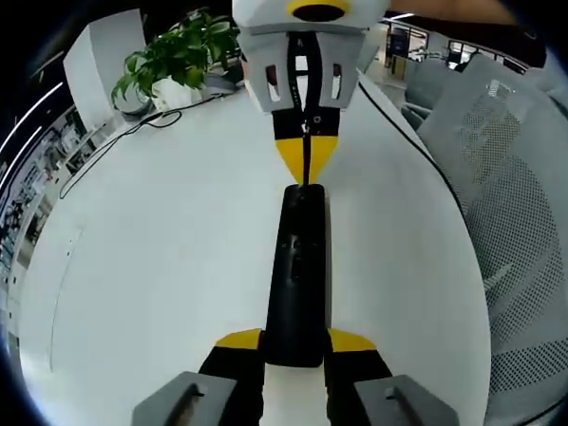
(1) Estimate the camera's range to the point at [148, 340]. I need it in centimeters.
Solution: Somewhere near 12.1 cm.
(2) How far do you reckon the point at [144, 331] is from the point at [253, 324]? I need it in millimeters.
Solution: About 109 mm apart.
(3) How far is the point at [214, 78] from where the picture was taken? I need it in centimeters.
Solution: Depth: 43.8 cm.
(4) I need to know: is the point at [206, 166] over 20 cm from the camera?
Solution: Yep.
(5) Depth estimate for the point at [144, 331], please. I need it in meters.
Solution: That's 0.126 m.
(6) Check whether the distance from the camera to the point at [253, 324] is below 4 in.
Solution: Nope.
